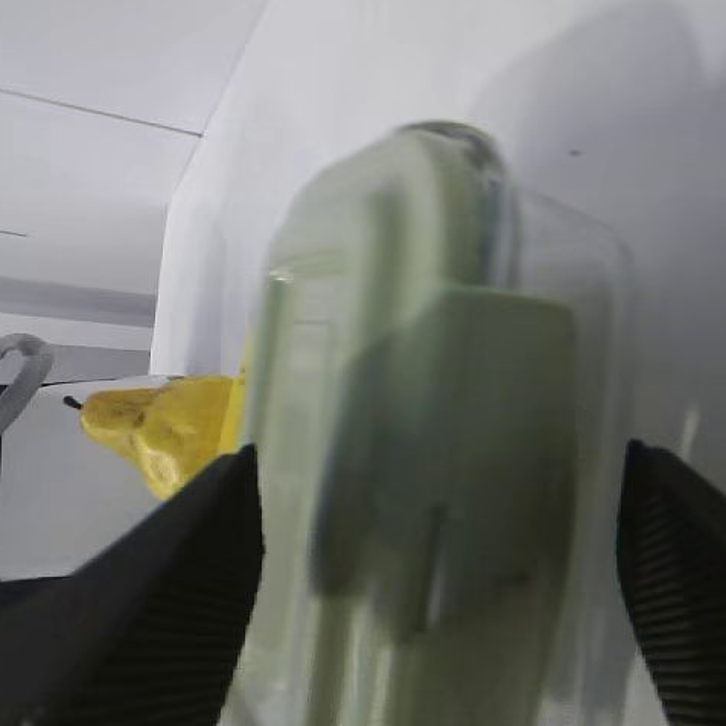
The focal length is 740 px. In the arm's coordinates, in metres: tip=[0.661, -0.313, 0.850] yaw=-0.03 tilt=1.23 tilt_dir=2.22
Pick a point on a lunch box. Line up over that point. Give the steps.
Lunch box: at (440, 375)
Going straight down, the gripper lands at: (436, 489)
Error right in the picture ≈ 0.013 m
Error up in the picture ≈ 0.014 m
Picture right, in the arm's axes = (cos(yaw), sin(yaw)) = (cos(-0.03), sin(-0.03)) = (1.000, -0.030)
Picture up, in the arm's axes = (-sin(yaw), cos(yaw)) = (0.030, 1.000)
Move = error right · picture right + error up · picture up = 0.013 · (1.000, -0.030) + 0.014 · (0.030, 1.000) = (0.013, 0.014) m
Target = tip + move = (0.661, -0.313) + (0.013, 0.014) = (0.674, -0.299) m
Length of the move = √(0.013² + 0.014²) = 0.019 m
Lined up already (within 0.02 m)? 0.019 < 0.02, so yes
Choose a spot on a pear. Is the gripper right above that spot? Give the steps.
Pear: at (159, 420)
Going straight down, the gripper lands at: (436, 489)
Error right in the picture ≈ -0.276 m
Error up in the picture ≈ 0.081 m
Picture right, in the arm's axes = (cos(yaw), sin(yaw)) = (cos(-0.03), sin(-0.03)) = (1.000, -0.030)
Picture up, in the arm's axes = (-sin(yaw), cos(yaw)) = (0.030, 1.000)
Move = error right · picture right + error up · picture up = -0.276 · (1.000, -0.030) + 0.081 · (0.030, 1.000) = (-0.274, 0.089) m
Target = tip + move = (0.661, -0.313) + (-0.274, 0.089) = (0.387, -0.224) m
Length of the move = √((-0.274)² + 0.089²) = 0.288 m
Lined up (within 0.02 m)? 0.288 ≥ 0.02, so no
